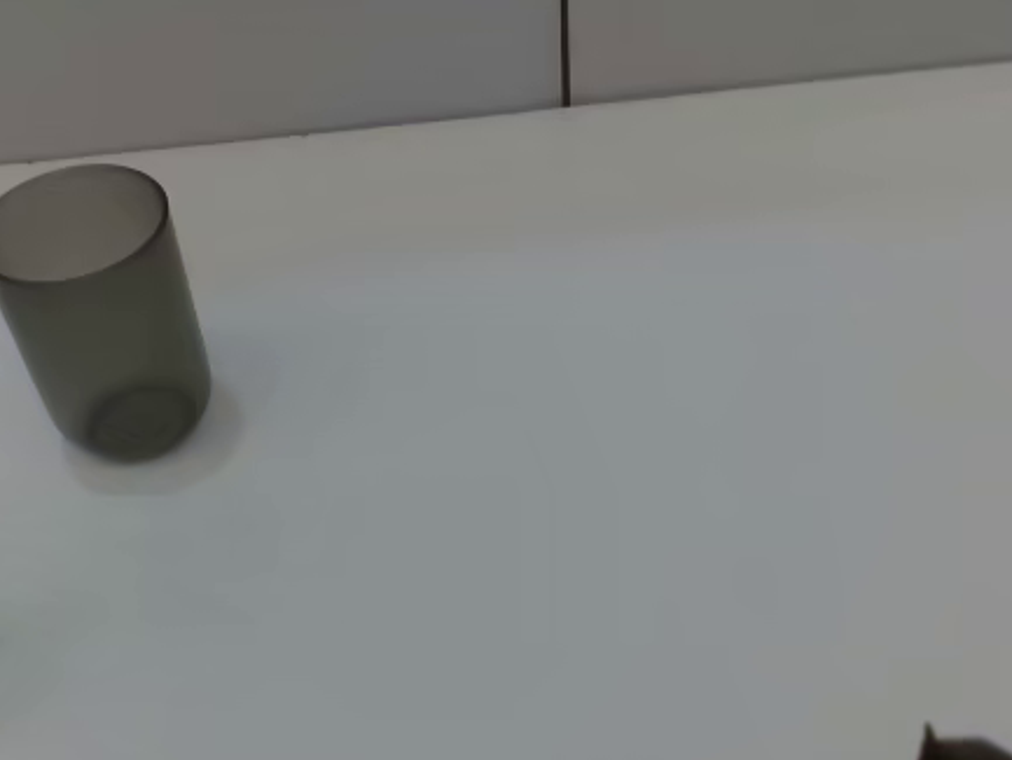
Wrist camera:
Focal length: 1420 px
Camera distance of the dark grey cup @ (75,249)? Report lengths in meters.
around 0.511 meters
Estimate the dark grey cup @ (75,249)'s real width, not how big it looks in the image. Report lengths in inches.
around 2.4 inches
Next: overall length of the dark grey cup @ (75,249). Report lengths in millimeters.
around 105 millimeters
